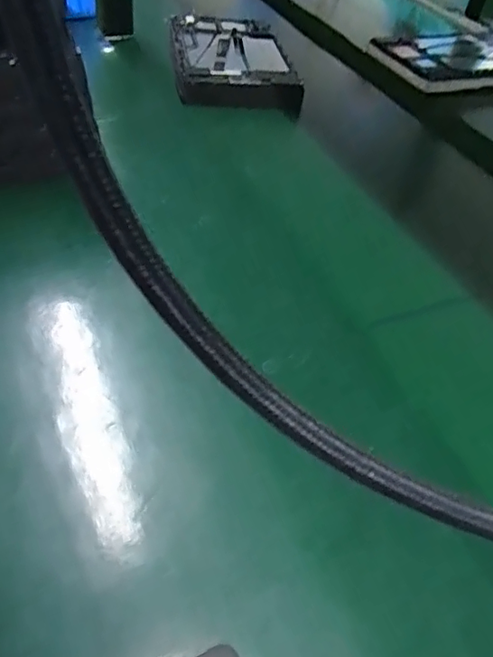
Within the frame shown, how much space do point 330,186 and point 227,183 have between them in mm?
154

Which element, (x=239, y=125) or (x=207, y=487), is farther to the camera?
(x=239, y=125)

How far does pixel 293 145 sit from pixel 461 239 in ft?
2.562

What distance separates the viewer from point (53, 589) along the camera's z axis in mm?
262

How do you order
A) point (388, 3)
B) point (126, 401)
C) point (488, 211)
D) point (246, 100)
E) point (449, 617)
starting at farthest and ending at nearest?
point (388, 3), point (488, 211), point (246, 100), point (126, 401), point (449, 617)

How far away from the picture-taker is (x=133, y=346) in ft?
1.203

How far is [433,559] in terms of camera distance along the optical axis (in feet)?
0.933

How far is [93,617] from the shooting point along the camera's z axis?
0.259 metres

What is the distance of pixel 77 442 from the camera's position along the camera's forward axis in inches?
12.39

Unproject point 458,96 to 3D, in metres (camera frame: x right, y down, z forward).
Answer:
(0.308, -0.338, 0.763)

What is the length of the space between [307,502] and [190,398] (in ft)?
0.308

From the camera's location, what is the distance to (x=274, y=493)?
29.7 cm

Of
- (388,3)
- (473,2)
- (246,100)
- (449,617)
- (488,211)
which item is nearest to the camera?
(449,617)

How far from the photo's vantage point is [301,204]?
74.2 centimetres

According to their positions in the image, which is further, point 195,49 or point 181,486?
point 195,49

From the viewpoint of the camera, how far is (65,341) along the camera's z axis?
0.366 metres

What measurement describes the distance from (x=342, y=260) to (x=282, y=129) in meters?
0.250

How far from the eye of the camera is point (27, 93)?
1.367 ft

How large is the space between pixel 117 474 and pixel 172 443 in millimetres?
36

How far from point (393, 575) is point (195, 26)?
0.744m

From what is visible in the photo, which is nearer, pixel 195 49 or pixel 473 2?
pixel 195 49

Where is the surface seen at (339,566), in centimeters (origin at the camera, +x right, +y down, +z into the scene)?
(4.8, 12.4, 27.9)

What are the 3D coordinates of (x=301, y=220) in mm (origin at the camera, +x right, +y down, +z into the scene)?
(79, -156, 757)
